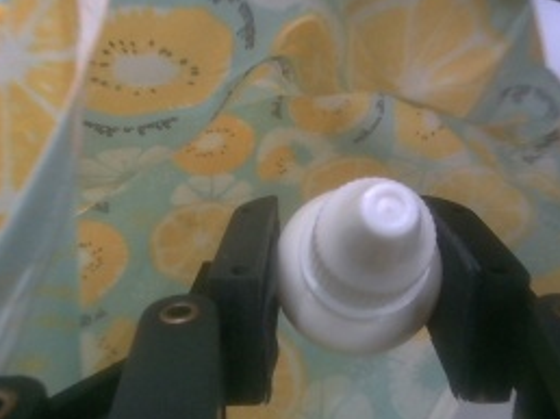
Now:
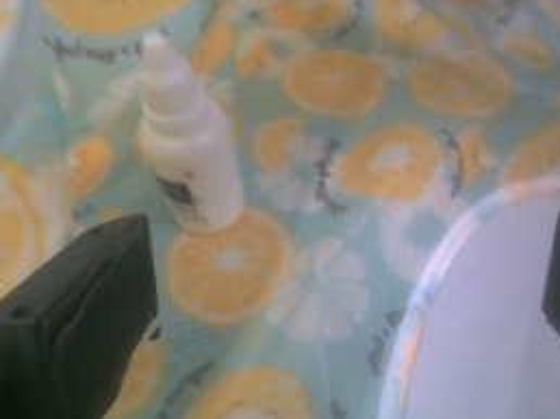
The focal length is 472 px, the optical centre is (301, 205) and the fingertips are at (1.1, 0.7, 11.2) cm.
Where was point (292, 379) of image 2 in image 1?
out of view
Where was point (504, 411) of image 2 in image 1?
out of view
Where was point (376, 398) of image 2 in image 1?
out of view
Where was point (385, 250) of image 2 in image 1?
[393, 396]
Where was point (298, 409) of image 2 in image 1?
out of view
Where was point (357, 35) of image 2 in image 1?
[377, 138]
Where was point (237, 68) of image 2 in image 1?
[258, 170]
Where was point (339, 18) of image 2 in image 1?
[360, 119]
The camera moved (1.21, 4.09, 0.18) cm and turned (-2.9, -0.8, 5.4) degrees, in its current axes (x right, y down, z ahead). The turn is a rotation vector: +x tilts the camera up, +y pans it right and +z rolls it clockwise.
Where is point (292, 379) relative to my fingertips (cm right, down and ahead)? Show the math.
Same point in image 1: out of view, so can't triangulate
Depth ≈ 14.8 cm
Right of the camera = (x - centre x) * depth / focal length = (292 - 301) * 14.8 / 472 = -0.3 cm
Down from the camera = (y - centre y) * depth / focal length = (379 - 205) * 14.8 / 472 = 5.5 cm
Offset = (right, down, depth) - fingertips = (-0.3, 5.5, 14.8) - (1.1, 0.7, 11.2) = (-1.4, 4.8, 3.6) cm
Would closing now pinch that exact spot? no
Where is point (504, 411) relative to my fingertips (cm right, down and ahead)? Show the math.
Same point in image 1: out of view, so can't triangulate
Depth ≈ 15.2 cm
Right of the camera = (x - centre x) * depth / focal length = (504 - 301) * 15.2 / 472 = 6.5 cm
Down from the camera = (y - centre y) * depth / focal length = (411 - 205) * 15.2 / 472 = 6.6 cm
Offset = (right, down, depth) - fingertips = (6.5, 6.6, 15.2) - (1.1, 0.7, 11.2) = (5.4, 5.9, 4.0) cm
Would closing now pinch that exact spot? no
